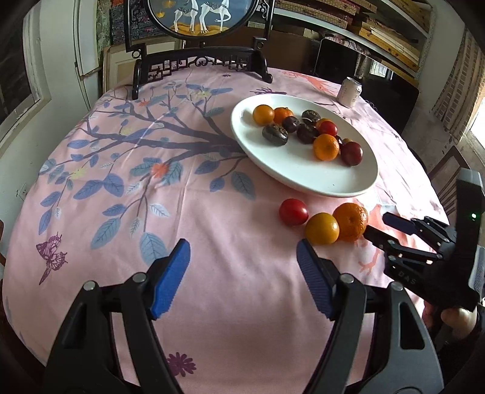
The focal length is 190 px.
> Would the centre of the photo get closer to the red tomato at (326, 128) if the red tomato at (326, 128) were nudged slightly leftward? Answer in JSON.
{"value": "yes"}
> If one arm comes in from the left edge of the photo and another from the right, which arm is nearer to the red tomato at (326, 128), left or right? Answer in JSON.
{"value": "right"}
